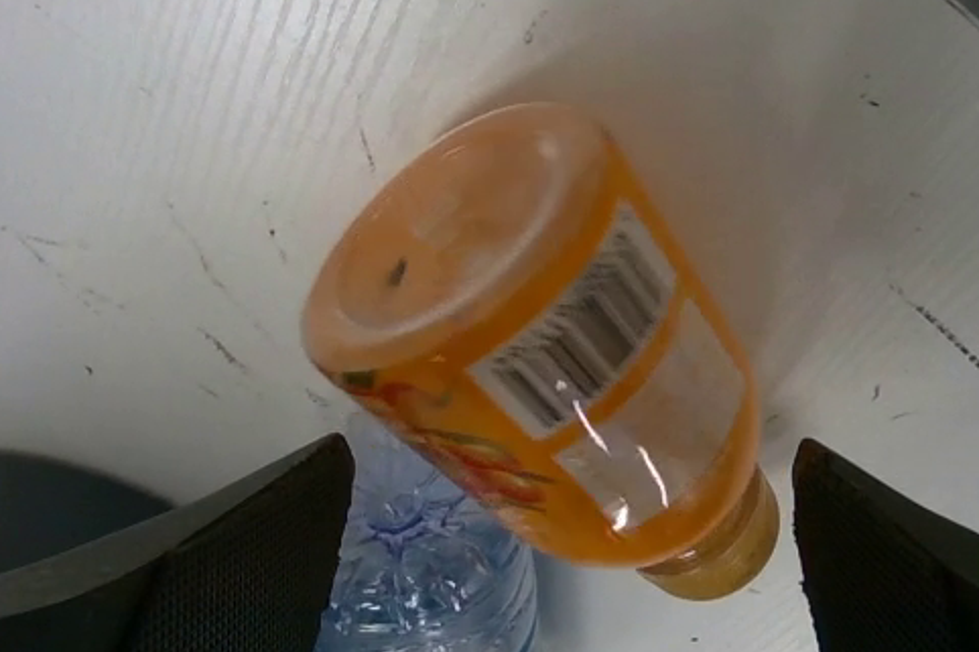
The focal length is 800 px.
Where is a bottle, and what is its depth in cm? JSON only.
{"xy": [510, 305], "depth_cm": 12.6}
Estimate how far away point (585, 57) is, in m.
0.16
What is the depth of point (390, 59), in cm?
16.1
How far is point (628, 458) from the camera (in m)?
0.14
